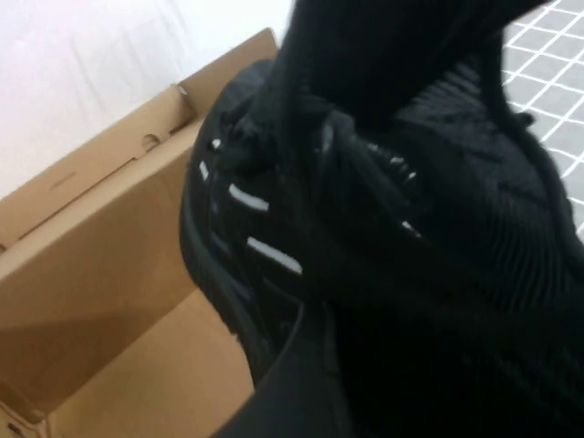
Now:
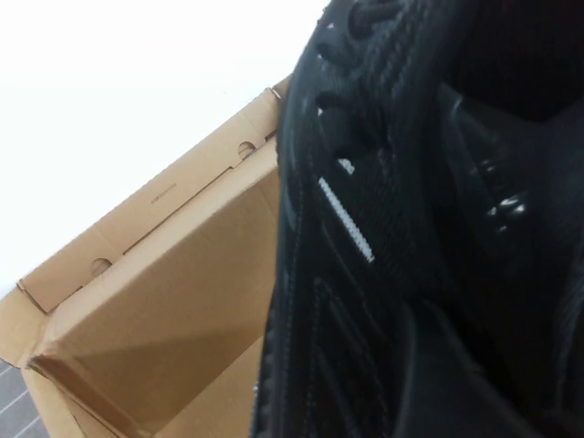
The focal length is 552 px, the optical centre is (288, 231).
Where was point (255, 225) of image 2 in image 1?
[156, 212]
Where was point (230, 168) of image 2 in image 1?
[133, 159]
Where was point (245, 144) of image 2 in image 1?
[149, 137]
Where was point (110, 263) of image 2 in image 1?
[5, 248]
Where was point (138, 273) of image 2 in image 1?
[36, 253]
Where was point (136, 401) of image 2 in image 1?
[30, 381]
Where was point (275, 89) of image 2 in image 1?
[180, 86]
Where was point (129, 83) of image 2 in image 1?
[31, 69]
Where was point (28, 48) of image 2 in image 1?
out of view
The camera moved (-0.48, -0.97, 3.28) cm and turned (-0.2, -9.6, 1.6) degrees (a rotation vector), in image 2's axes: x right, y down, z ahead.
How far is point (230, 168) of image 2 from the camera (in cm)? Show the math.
In image 1: (133, 159)
Lens distortion: small
With the camera's turn undone = (133, 159) rotated by (0.2, 9.6, -1.6) degrees = (227, 162)
Parallax in y = 162 - 168 = -6 px, too small to triangulate
Depth by eye ≈ 56.7 cm
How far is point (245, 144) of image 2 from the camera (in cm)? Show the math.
In image 1: (149, 137)
Lens distortion: small
With the camera's turn undone = (149, 137) rotated by (0.2, 9.6, -1.6) degrees = (242, 140)
Parallax in y = 140 - 144 = -4 px, too small to triangulate
Depth by eye ≈ 56.1 cm
